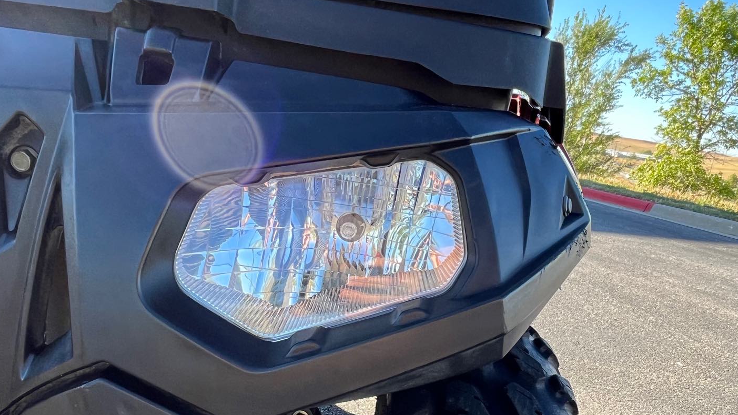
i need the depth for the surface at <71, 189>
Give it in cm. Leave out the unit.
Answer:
51.9
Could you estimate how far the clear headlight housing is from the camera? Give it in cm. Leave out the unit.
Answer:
57.3
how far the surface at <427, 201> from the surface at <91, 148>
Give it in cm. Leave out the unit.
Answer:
23.3
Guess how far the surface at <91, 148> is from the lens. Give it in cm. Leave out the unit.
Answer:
52.0
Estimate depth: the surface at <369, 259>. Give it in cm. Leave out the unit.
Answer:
57.7
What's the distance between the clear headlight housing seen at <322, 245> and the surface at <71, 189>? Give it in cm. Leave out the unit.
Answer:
17.3
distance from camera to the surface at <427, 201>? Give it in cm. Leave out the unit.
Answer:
57.6
